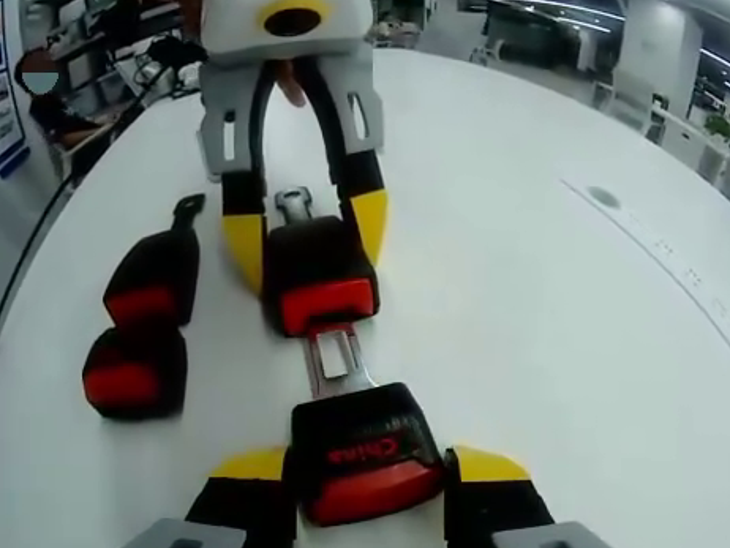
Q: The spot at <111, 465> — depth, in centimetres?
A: approximately 10.5 cm
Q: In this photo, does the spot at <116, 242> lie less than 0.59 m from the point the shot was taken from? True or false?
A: true
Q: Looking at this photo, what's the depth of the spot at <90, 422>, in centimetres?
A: approximately 12.0 cm
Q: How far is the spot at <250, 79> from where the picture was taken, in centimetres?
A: approximately 14.3 cm
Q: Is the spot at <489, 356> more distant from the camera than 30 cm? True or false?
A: false
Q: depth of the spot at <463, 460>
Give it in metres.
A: approximately 0.088 m
